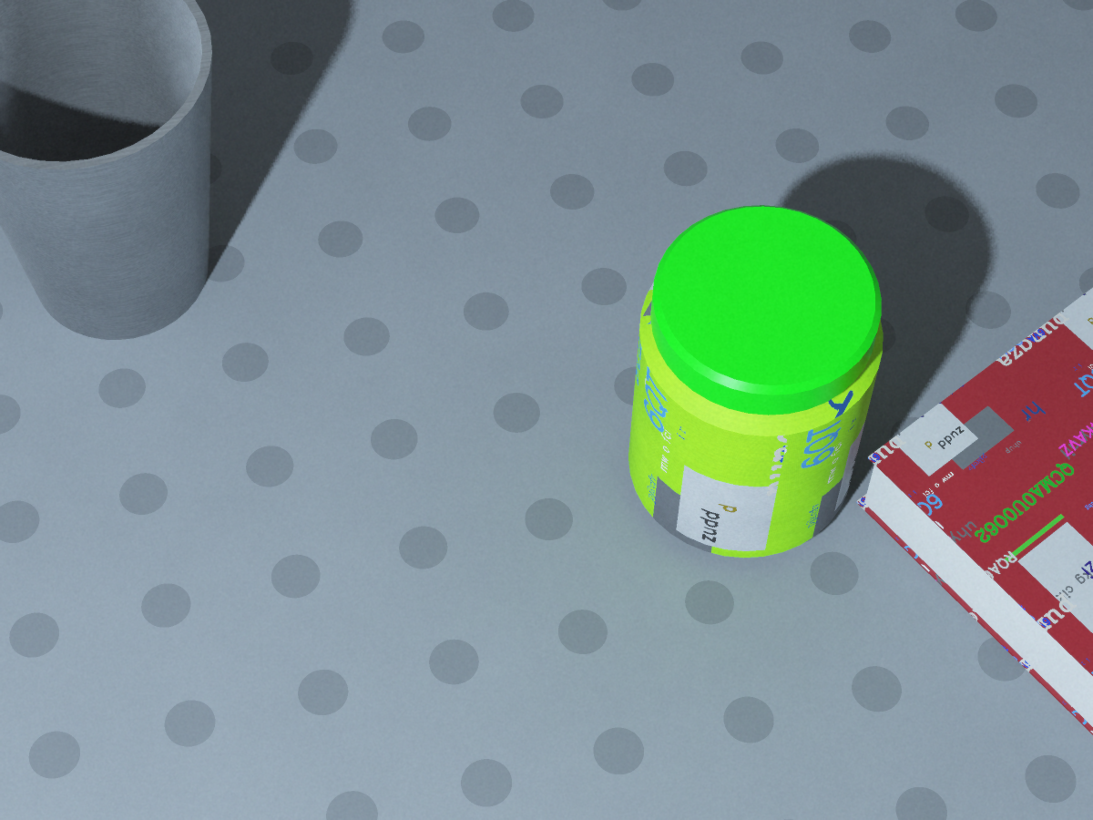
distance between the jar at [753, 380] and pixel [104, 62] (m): 0.25
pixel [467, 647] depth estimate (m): 0.74
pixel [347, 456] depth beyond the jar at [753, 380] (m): 0.10
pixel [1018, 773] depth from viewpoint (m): 0.72
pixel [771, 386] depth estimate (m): 0.68
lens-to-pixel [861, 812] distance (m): 0.72
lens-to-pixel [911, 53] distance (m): 0.87
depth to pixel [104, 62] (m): 0.78
